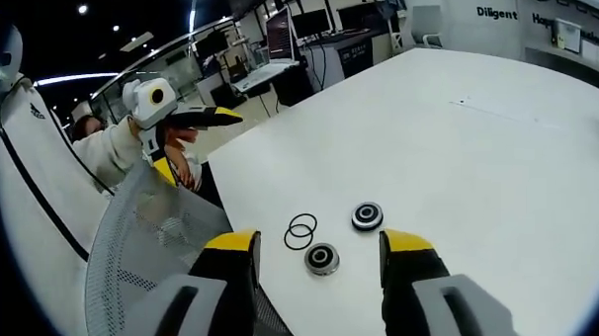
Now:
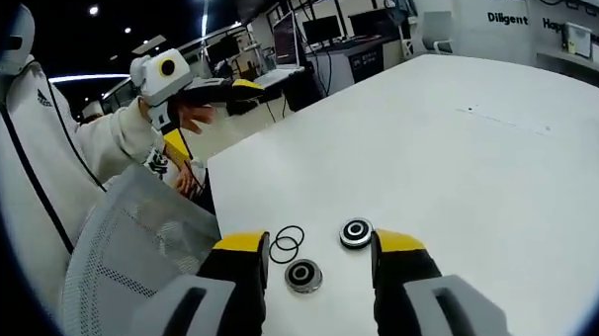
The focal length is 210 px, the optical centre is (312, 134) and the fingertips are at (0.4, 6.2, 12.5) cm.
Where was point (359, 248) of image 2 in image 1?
[371, 229]
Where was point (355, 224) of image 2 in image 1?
[365, 208]
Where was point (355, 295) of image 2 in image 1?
[369, 276]
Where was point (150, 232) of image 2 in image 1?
[155, 228]
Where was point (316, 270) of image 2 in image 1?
[334, 253]
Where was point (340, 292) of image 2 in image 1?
[356, 273]
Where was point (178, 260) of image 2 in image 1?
[183, 256]
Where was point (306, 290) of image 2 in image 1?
[325, 272]
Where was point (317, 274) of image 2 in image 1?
[335, 256]
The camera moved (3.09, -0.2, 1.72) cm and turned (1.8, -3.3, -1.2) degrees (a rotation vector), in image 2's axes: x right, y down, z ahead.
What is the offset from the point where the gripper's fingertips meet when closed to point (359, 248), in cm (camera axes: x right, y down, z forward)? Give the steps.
Same point in image 1: (371, 229)
Lens distortion: large, but it mostly cancels out here
With the camera's turn undone = (371, 229) rotated by (-1.8, 3.3, 1.2) degrees = (383, 240)
Disparity in x = 383 − 359 = 24 px
Pixels from centre = 383 − 312 = 71 px
Depth = (focal length × move right − pixels from centre × move ahead) / disparity = (210 × 3.09 − 71 × 1.72) / 24 = (648.9 − 122.12) / 24 = 526.78 / 24 = 21.9 cm
Right of the camera ≈ 5.6 cm
Down from the camera ≈ 13.5 cm
From the fingertips = (right, down, depth) − fingertips = (5.6, 13.5, 21.9) − (0.4, 6.2, 12.5) = (5.2, 7.3, 9.4) cm
Between the fingers? no
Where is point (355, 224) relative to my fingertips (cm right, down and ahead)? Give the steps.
Same point in image 1: (365, 208)
Lens distortion: small
With the camera's turn undone = (365, 208) rotated by (-1.8, 3.3, 1.2) degrees = (377, 218)
Disparity in x = 377 − 355 = 22 px
Pixels from centre = 377 − 312 = 65 px
Depth = (focal length × move right − pixels from centre × move ahead) / disparity = (210 × 3.09 − 65 × 1.72) / 22 = (648.9 − 111.8) / 22 = 537.1 / 22 = 24.4 cm
Right of the camera ≈ 5.5 cm
Down from the camera ≈ 11.4 cm
From the fingertips = (right, down, depth) − fingertips = (5.5, 11.4, 24.4) − (0.4, 6.2, 12.5) = (5.1, 5.2, 11.9) cm
Between the fingers? no
